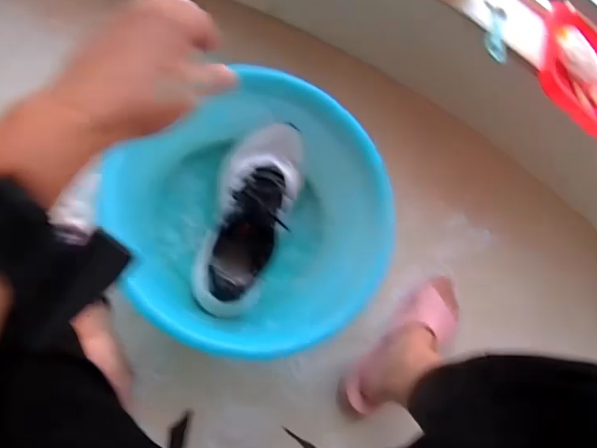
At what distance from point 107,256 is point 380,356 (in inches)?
21.31

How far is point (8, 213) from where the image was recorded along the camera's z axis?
0.176 meters

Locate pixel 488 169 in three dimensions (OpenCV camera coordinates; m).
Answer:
(0.368, -0.111, 0.911)

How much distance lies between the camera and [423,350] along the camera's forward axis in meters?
0.636

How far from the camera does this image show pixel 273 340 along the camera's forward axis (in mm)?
612

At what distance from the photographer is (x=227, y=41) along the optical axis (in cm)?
86.2

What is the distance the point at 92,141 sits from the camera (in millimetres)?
209

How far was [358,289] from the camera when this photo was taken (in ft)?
2.097

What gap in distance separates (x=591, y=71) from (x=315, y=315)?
23.00 inches

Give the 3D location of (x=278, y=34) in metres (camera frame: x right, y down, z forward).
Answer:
(-0.021, -0.343, 0.862)

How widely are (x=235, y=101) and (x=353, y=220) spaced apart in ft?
0.748

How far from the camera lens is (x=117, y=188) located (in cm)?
58.6

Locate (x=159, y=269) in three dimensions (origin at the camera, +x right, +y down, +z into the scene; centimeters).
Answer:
(-18.2, 6.0, 63.7)

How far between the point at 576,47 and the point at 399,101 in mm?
348

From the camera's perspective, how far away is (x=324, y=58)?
0.873 metres

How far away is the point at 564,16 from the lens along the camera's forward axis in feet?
2.132
